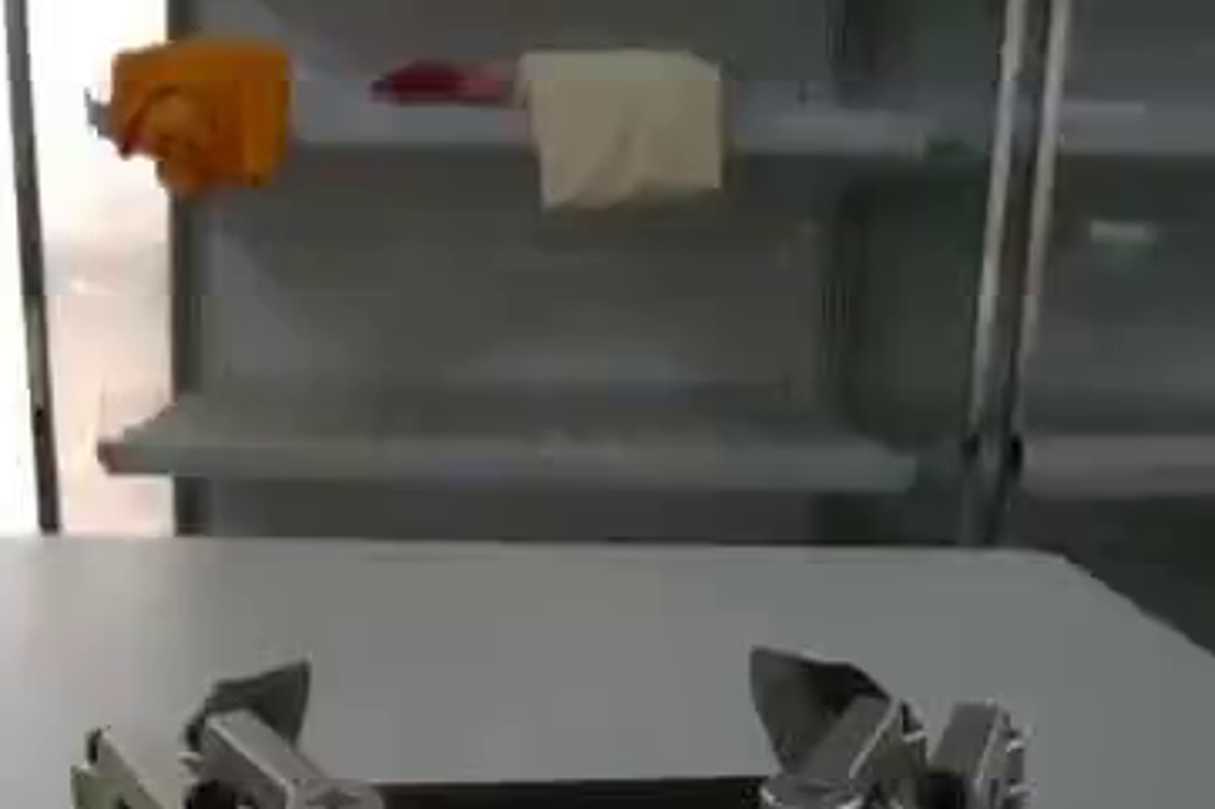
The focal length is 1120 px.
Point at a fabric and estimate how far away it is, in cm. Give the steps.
Position in the image: (622, 105)
Edge pixels: (535, 129), (719, 129)
Apparent size = 719 - 535 = 184 px
True size: about 19.0 cm
Distance = focal length * true size / apparent size = 1120 * 19.0 / 184 = 115.7 cm
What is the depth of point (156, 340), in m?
1.78
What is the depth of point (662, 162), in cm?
115.1
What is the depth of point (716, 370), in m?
1.56
